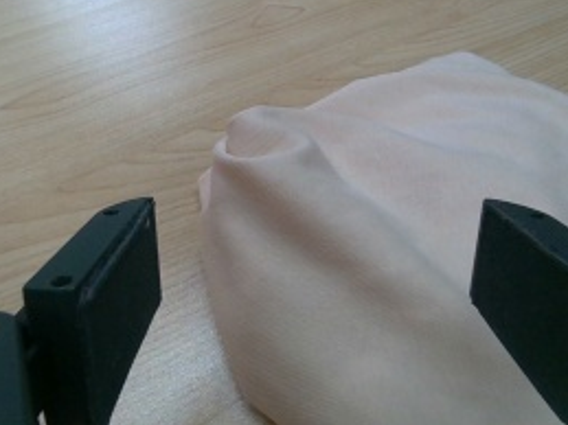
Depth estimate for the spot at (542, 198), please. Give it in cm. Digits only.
15.0
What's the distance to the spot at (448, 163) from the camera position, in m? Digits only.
0.155
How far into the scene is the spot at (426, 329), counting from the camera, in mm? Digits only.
121
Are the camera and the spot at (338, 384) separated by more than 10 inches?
No
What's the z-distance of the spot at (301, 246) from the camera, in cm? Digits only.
13.4
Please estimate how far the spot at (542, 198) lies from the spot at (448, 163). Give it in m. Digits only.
0.030
